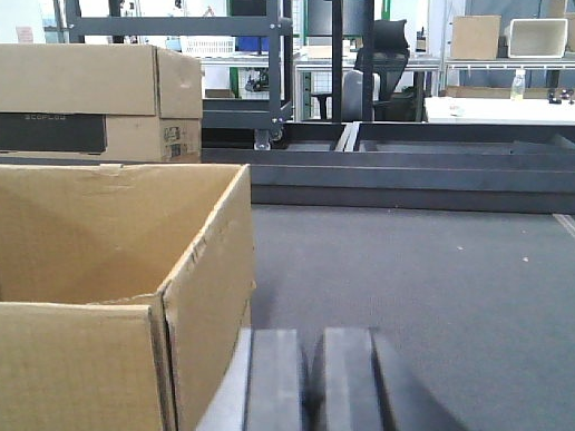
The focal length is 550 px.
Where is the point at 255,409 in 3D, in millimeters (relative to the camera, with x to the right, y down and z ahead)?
(-5, 29, 83)

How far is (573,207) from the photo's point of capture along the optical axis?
3.139 ft

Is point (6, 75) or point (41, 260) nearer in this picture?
point (41, 260)

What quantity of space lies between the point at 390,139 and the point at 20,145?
3.529 feet

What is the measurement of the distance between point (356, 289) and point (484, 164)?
0.568 meters

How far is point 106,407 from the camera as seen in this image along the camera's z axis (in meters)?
0.313

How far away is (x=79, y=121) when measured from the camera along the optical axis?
1125 millimetres

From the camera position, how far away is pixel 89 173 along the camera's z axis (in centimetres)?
59.0

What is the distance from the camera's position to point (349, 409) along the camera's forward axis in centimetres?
8.1

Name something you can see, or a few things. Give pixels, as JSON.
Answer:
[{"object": "office chair", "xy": [378, 74]}]

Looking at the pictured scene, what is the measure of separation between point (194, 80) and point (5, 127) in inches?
15.42

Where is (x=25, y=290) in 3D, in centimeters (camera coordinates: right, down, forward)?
(-29.8, 8.5, 64.2)

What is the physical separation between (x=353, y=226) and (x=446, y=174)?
19.3 cm

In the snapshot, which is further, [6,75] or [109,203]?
[6,75]

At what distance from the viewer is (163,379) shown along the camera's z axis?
31.2cm

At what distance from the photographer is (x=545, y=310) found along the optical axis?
66.3 cm

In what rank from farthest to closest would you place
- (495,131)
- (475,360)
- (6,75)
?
(495,131), (6,75), (475,360)

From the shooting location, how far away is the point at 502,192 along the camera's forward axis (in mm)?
962
